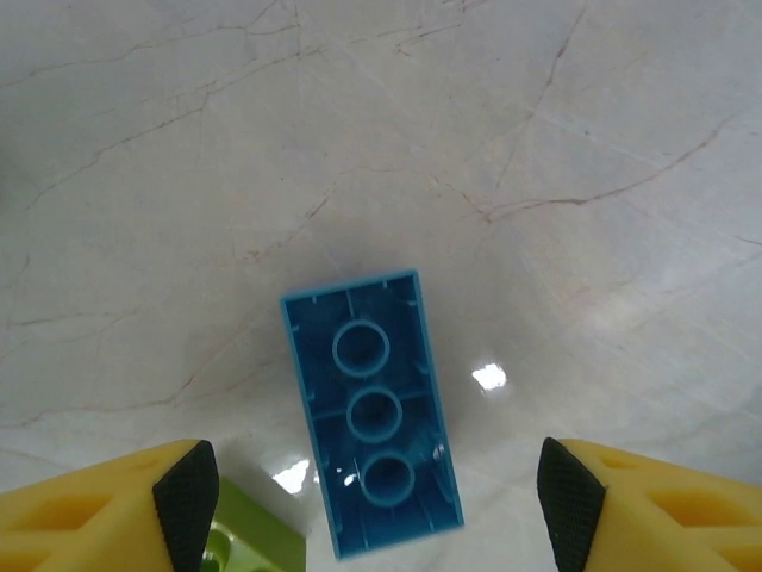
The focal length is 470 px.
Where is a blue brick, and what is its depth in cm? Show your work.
Location: (361, 350)
Opposite edges: (347, 283), (403, 540)
Apparent span = √((403 - 347)² + (540 - 283)²) = 263 px
True span ≈ 6.3 cm
Distance = focal length × true span / apparent span = 470 × 6.3 / 263 = 11.3 cm
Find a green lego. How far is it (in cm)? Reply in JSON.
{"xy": [247, 541], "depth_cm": 11.1}
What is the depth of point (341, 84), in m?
0.123
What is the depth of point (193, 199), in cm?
12.0
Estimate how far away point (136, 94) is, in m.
0.117
